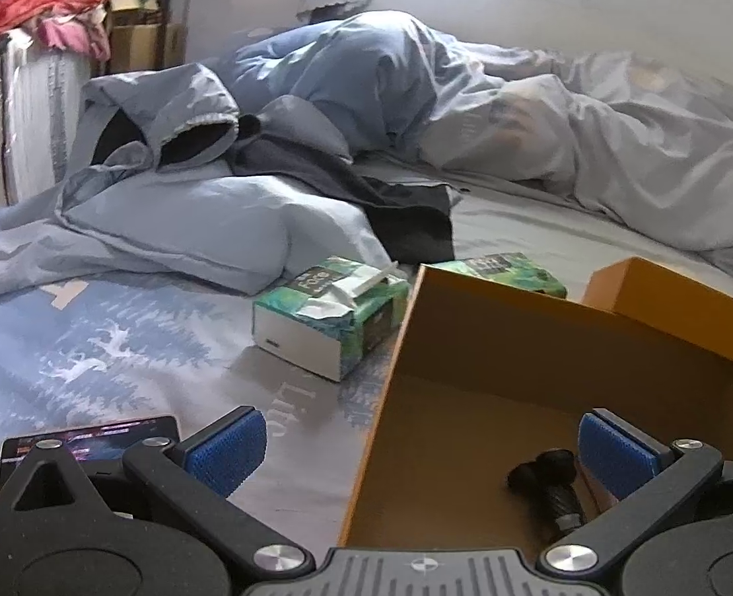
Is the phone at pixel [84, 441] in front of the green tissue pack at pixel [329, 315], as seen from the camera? Yes
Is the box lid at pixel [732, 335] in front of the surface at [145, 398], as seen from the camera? Yes
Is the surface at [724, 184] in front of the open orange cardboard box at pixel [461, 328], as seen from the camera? No
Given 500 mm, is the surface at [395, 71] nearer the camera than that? No
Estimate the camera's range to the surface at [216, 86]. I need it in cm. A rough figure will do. The surface at [216, 86] has a depth from the camera of 59 cm.
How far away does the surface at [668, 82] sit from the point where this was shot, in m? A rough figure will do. The camera sees the surface at [668, 82] at a depth of 0.96 m.
